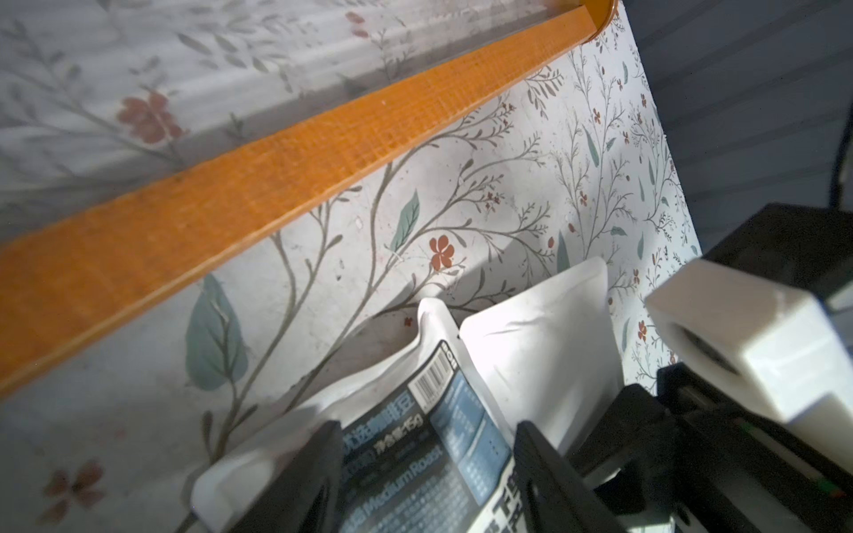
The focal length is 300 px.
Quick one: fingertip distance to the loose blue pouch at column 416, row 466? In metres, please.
0.021 metres
